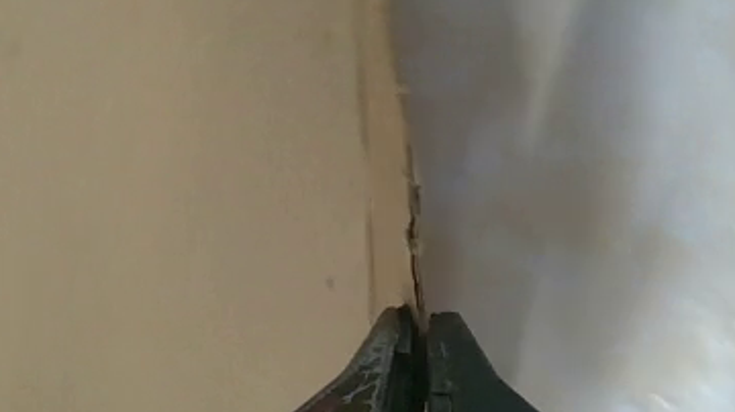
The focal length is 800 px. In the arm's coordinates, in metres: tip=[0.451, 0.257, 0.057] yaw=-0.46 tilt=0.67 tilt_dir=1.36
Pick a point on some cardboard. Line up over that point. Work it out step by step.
Cardboard: pixel (96, 149)
Where the gripper would land: (446, 282)
Offset right in the picture ≈ -0.084 m
Offset up in the picture ≈ 0.028 m
Picture right, in the arm's axes = (cos(yaw), sin(yaw)) = (cos(-0.46), sin(-0.46)) = (0.896, -0.444)
Picture up, in the arm's axes = (-sin(yaw), cos(yaw)) = (0.444, 0.896)
Move = offset right × picture right + offset up × picture up = -0.084 × (0.896, -0.444) + 0.028 × (0.444, 0.896) = (-0.063, 0.062) m
New position = tip + move = (0.451, 0.257) + (-0.063, 0.062) = (0.388, 0.319) m
Distance to move = √((-0.063)² + 0.062²) = 0.088 m
Lined up before moving (within 0.02 m)? 0.088 ≥ 0.02, so no
